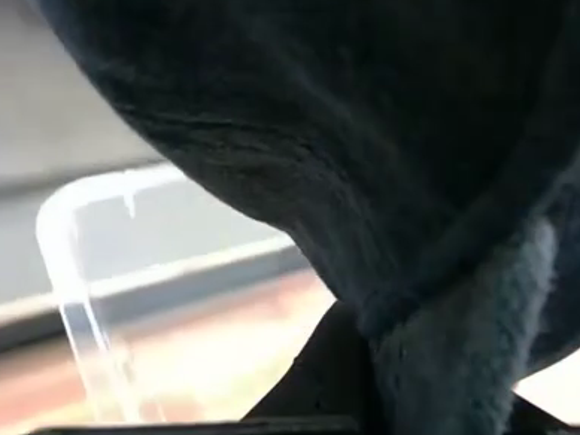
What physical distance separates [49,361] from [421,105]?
0.391m

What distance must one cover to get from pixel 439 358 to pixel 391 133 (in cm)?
3.4

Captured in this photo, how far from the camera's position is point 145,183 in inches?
15.72

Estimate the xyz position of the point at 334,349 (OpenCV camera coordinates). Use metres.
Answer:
(0.008, 0.022, 0.080)

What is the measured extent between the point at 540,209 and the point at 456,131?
1.6cm

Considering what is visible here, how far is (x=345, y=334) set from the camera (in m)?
0.085

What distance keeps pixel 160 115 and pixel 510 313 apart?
2.58 inches

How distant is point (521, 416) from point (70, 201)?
367 mm

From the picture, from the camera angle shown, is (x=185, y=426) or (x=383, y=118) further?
(x=383, y=118)

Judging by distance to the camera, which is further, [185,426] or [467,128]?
[467,128]

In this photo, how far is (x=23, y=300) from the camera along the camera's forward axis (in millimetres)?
417

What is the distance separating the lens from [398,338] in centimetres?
7.5

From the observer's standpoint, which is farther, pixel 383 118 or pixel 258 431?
pixel 383 118

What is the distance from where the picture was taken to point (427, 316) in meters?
0.071

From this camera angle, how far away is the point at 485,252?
0.066m

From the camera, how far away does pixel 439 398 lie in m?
0.063

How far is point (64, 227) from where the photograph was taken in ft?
1.150

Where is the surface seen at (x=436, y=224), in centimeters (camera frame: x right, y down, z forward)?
(2.2, 0.1, 7.2)

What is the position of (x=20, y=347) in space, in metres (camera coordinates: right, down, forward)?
(-0.207, 0.101, 0.383)

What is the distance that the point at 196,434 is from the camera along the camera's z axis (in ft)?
0.118
